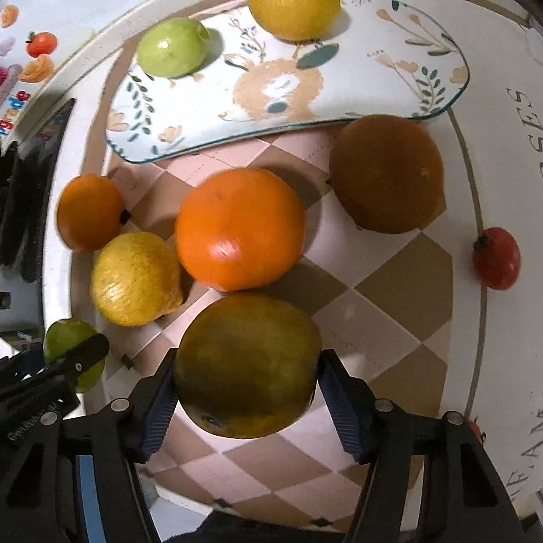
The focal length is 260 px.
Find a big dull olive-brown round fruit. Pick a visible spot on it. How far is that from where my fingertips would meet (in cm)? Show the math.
Where the fingertips would meet: pixel (252, 358), depth: about 12.9 cm
Big dull olive-brown round fruit: pixel (246, 366), depth: about 8.2 cm
Forward = object depth - fingertip depth = 8.2 - 12.9 = -4.7 cm
Right of the fingertips: about -0.2 cm
Down from the fingertips: about -1.0 cm
Straight-line distance = sqrt(forward^2 + right^2 + down^2) = sqrt((-4.7)^2 + (-0.2)^2 + (-1.0)^2) = 4.8 cm
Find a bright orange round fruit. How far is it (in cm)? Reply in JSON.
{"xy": [240, 229], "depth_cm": 10.2}
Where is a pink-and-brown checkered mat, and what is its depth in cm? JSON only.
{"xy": [379, 304], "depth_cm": 12.5}
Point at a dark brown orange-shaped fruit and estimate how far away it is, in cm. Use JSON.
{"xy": [387, 173], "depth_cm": 8.0}
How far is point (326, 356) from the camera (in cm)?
10.0
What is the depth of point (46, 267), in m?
0.252
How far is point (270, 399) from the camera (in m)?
0.082
